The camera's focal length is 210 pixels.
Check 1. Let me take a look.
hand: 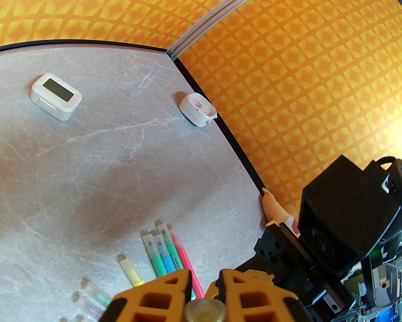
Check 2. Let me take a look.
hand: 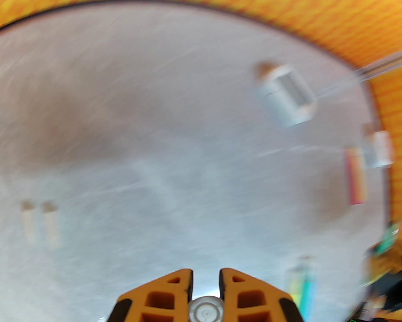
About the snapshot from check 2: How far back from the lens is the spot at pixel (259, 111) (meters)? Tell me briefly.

It's 0.271 metres away.

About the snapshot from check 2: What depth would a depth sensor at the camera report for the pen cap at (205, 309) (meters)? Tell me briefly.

Close to 0.064 metres.

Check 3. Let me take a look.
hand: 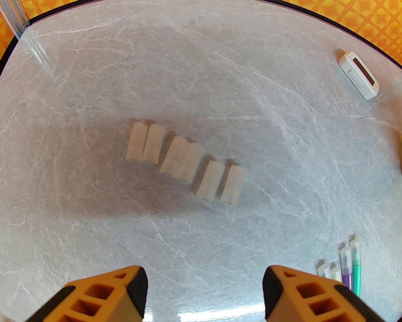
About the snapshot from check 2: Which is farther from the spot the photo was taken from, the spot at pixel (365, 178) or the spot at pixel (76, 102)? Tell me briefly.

The farther one is the spot at pixel (365, 178).

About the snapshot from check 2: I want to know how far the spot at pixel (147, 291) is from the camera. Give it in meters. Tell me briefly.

About 0.066 metres.

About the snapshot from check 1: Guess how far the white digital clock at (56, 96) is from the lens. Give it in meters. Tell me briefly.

I'd estimate 0.241 metres.

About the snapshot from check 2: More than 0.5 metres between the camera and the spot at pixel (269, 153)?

Nope

